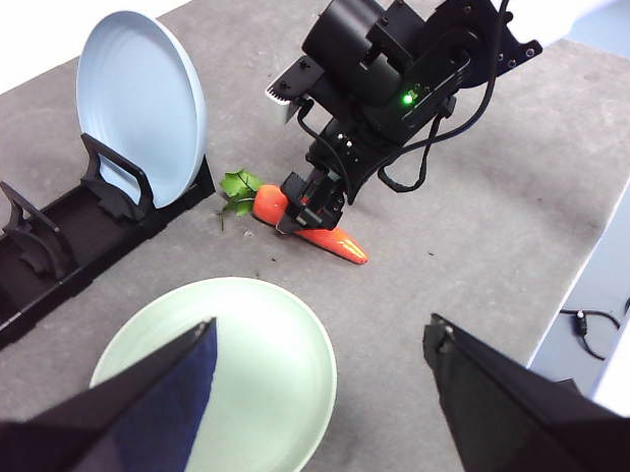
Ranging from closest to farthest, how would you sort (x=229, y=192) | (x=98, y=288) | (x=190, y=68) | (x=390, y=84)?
(x=390, y=84) → (x=190, y=68) → (x=98, y=288) → (x=229, y=192)

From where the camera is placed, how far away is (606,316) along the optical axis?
4.362 feet

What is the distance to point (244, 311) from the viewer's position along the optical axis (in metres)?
0.439

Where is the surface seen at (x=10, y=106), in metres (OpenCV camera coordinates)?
(-0.445, -0.190, 0.687)

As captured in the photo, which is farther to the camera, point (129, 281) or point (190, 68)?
point (129, 281)

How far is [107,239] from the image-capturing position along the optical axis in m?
0.507

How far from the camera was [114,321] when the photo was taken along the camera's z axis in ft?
1.485

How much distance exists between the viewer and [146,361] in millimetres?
102

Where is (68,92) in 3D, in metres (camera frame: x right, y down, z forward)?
(-0.368, -0.216, 0.703)

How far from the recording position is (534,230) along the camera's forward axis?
19.77 inches

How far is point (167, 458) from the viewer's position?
0.323 feet

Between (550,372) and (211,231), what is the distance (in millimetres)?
1108

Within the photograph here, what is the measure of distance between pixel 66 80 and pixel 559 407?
0.815 m

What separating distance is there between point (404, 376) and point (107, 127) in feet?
1.374

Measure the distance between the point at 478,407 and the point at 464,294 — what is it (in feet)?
1.229

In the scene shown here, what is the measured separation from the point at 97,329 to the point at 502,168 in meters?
0.484

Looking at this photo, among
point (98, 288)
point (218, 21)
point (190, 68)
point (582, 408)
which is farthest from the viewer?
point (218, 21)

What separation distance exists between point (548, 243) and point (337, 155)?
0.256 m

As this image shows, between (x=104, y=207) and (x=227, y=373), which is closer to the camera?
(x=227, y=373)

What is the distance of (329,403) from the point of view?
0.371 m

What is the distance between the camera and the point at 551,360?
1265 millimetres

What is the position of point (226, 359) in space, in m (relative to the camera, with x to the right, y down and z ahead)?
(-0.079, 0.111, 0.416)

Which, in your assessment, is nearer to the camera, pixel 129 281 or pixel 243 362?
pixel 243 362
